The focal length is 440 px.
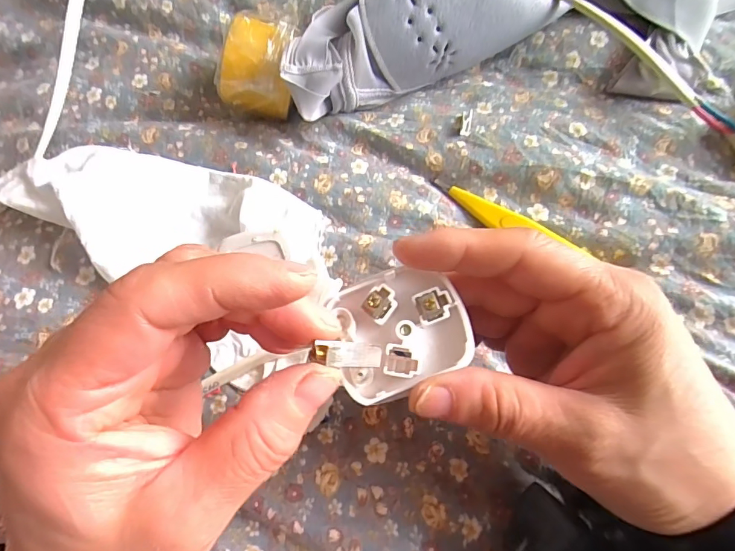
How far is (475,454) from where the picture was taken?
0.21m

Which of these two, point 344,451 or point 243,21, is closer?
point 344,451

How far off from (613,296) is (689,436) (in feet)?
0.15

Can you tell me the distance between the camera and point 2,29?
0.37 meters

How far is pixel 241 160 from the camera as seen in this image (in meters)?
0.29

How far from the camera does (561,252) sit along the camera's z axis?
0.474ft

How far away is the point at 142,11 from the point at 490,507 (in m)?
0.43

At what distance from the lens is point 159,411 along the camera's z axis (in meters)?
0.15

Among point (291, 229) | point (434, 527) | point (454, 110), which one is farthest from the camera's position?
point (454, 110)

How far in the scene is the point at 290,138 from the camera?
0.31 meters

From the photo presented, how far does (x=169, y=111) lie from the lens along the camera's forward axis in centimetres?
33.3

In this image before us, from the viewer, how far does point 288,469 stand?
0.679ft

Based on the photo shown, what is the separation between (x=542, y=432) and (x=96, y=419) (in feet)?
0.42

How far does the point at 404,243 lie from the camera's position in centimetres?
15.1

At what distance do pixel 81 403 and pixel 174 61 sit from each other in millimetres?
325

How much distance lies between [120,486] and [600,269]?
0.506 ft

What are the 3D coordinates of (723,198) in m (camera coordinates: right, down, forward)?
(0.208, -0.045, 0.254)

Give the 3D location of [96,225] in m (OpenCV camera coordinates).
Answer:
(-0.162, -0.030, 0.260)

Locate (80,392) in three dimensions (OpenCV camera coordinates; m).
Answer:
(-0.068, 0.028, 0.103)

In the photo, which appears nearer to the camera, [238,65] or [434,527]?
[434,527]

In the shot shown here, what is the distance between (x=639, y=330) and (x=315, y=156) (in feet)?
0.72

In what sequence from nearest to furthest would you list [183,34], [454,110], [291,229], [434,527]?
[434,527] → [291,229] → [454,110] → [183,34]

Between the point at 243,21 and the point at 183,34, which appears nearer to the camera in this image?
the point at 243,21
